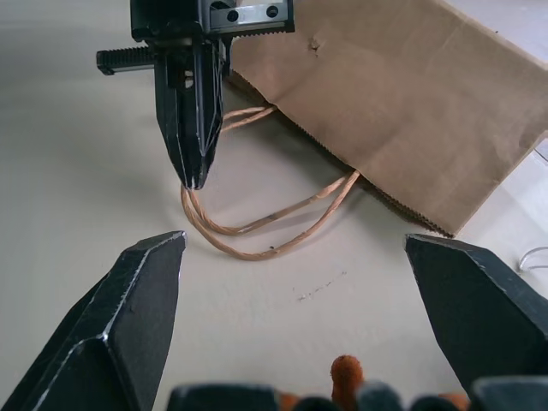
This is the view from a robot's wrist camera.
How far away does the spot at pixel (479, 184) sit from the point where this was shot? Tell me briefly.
Somewhere near 7.7 inches.
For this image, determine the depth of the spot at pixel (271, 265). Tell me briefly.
6.8 inches from the camera.
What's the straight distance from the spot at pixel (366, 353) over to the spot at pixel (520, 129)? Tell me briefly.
Somewhere around 6.6 inches.
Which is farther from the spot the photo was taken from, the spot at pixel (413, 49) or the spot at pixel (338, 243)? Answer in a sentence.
The spot at pixel (413, 49) is deeper.
